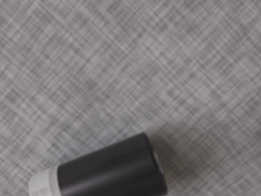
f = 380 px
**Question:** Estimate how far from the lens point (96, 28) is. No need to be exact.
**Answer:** 18 centimetres

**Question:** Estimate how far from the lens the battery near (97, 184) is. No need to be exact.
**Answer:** 17 centimetres

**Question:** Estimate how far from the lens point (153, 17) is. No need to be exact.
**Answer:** 18 centimetres

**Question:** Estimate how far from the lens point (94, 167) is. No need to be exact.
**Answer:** 17 centimetres

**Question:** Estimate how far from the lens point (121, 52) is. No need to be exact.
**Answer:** 19 centimetres

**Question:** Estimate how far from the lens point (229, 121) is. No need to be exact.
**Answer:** 20 centimetres

